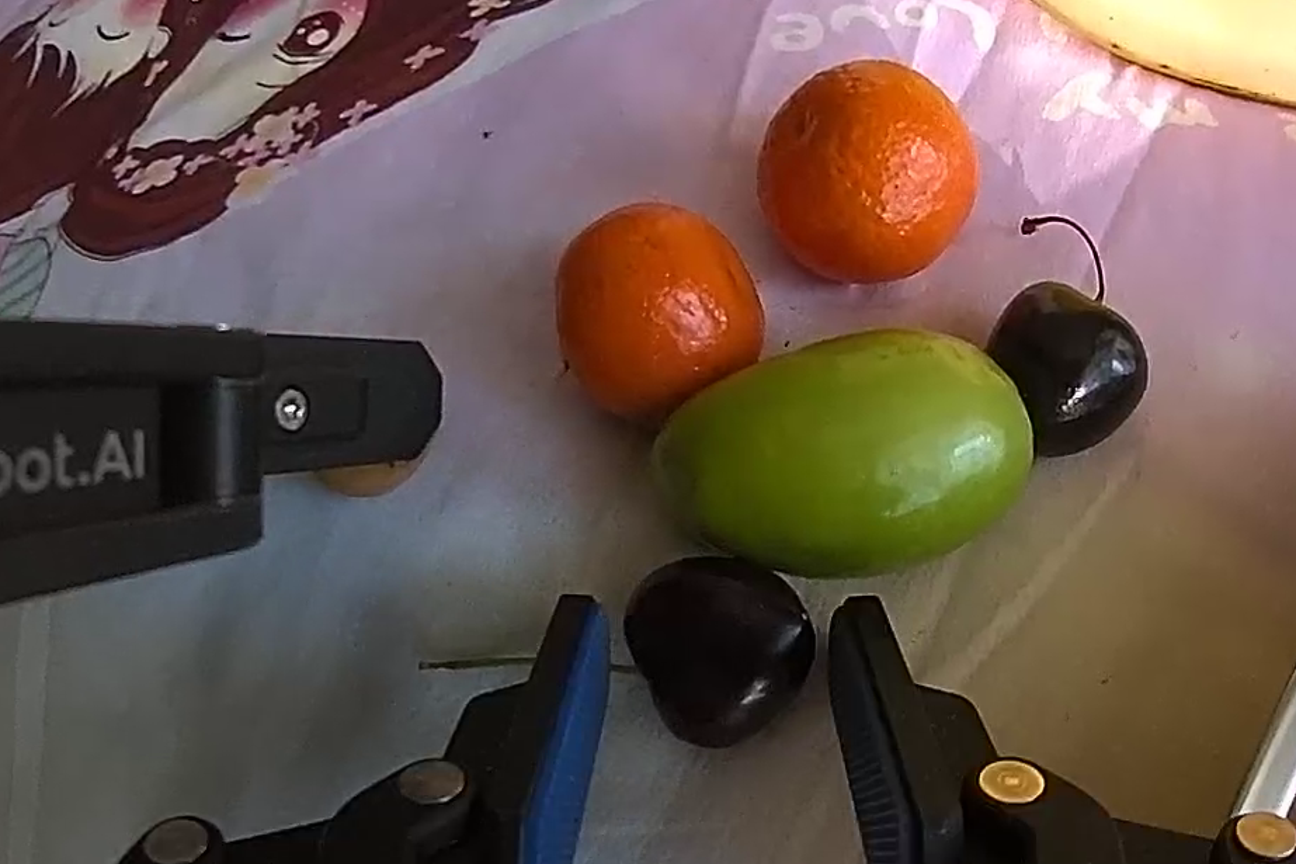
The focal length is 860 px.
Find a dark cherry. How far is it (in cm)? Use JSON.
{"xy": [719, 649], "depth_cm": 11.5}
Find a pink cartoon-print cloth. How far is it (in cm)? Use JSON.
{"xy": [414, 190], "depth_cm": 18.5}
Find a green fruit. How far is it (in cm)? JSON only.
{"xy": [843, 457], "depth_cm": 11.5}
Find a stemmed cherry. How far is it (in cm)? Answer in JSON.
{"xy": [1067, 365], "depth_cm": 12.7}
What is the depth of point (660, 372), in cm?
13.1
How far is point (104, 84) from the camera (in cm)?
24.4
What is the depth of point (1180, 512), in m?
0.13
